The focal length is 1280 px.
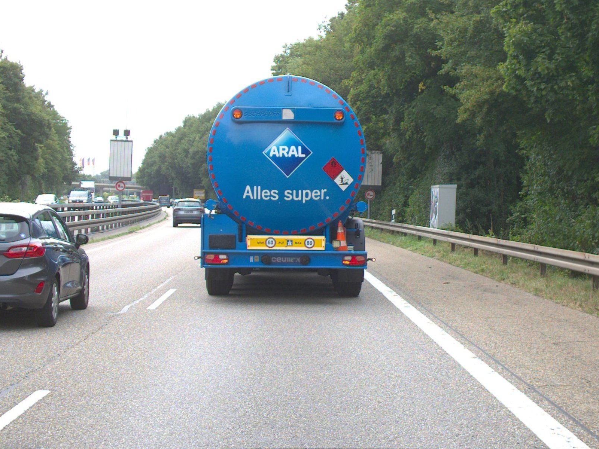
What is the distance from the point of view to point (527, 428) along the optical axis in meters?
8.68

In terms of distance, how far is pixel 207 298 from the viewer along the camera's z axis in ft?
65.6

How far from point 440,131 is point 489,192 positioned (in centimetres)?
299

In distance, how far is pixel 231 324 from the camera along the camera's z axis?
15940mm

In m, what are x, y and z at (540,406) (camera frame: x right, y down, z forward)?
(1.82, 1.37, 9.67)

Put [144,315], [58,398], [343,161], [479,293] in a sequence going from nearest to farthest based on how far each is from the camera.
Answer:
[58,398] < [144,315] < [343,161] < [479,293]

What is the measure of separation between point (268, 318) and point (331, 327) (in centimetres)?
133

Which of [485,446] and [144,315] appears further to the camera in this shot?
[144,315]

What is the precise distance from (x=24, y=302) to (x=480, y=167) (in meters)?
37.6

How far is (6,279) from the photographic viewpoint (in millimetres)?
13717

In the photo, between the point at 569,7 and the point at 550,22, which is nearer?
the point at 569,7

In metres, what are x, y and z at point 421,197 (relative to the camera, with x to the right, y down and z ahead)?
(5.91, -1.29, 61.95)

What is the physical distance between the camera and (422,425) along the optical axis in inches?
346

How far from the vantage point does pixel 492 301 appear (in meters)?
20.0

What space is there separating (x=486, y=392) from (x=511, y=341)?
393 cm

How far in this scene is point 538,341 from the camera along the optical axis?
46.7 ft

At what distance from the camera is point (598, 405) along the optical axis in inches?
383

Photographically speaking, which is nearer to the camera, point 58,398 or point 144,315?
point 58,398

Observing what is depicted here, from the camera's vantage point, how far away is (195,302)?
63.1 ft

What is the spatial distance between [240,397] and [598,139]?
24.7m

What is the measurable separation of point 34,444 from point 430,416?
9.29 feet

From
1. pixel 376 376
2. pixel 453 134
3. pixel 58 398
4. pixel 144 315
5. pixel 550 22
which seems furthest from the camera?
pixel 453 134

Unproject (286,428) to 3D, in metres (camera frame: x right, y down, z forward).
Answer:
(-0.08, 1.37, 8.63)
